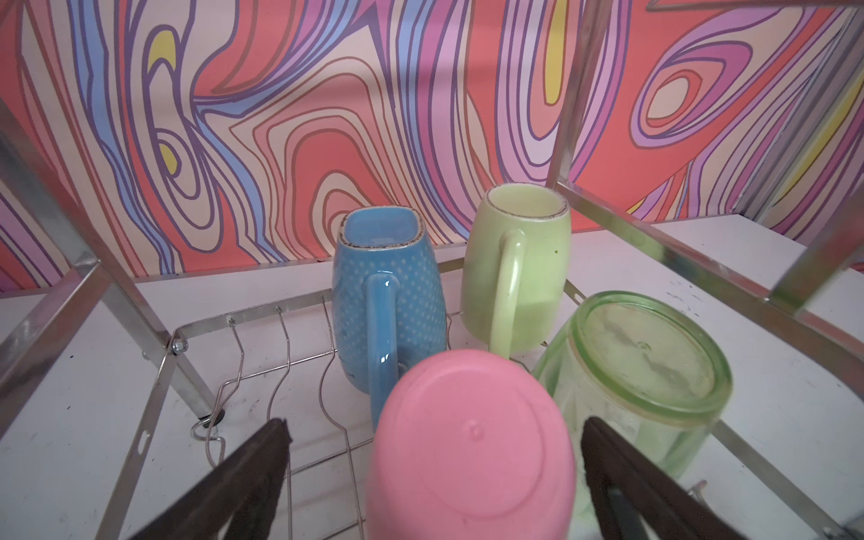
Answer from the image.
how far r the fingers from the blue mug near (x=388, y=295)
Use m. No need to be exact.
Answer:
0.08
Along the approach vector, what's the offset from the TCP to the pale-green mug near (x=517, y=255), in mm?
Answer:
110
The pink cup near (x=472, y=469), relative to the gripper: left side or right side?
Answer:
right
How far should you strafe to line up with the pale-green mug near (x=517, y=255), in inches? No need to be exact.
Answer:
2 right
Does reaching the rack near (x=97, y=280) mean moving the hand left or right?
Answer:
left
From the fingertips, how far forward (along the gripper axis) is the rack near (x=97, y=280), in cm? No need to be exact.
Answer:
8
